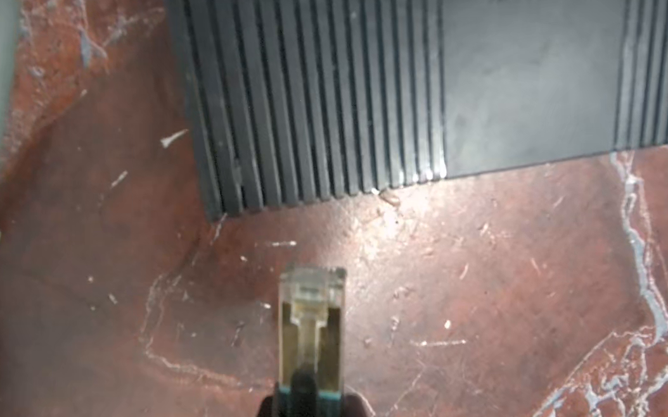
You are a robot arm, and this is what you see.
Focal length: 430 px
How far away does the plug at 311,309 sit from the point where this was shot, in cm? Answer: About 8.4 centimetres.
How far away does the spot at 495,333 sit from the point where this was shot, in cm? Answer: About 14.0 centimetres.
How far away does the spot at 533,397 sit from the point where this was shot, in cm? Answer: About 15.2 centimetres.
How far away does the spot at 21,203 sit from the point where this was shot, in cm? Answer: About 10.3 centimetres.
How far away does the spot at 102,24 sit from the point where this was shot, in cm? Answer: About 9.3 centimetres.
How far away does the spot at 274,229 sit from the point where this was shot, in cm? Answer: About 11.6 centimetres.
